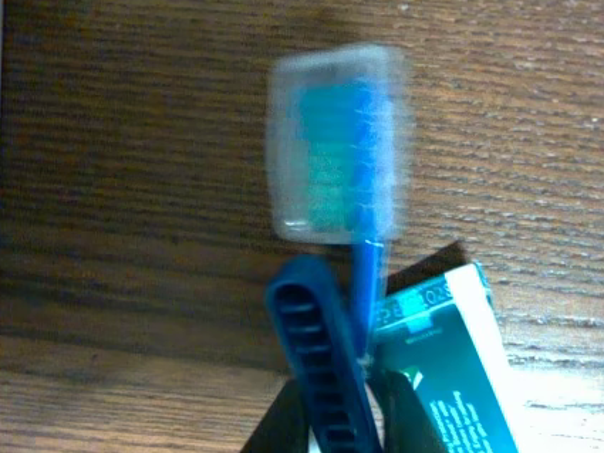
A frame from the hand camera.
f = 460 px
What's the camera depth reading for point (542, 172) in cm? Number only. 10.0
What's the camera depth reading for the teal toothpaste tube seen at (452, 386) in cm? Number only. 9.5
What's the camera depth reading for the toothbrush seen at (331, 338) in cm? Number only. 8.2
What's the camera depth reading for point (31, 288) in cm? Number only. 11.0
